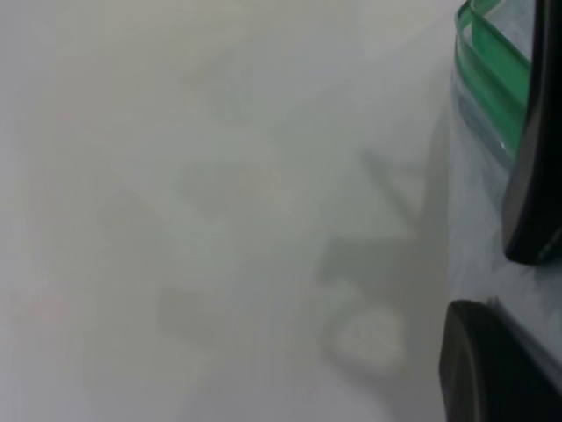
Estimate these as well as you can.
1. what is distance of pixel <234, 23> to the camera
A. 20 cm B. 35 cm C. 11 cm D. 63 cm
B
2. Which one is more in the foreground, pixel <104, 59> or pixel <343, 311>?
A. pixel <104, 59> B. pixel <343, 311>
B
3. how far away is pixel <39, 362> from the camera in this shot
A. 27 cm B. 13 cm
A
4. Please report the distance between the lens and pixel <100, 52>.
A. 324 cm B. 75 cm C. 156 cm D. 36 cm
D
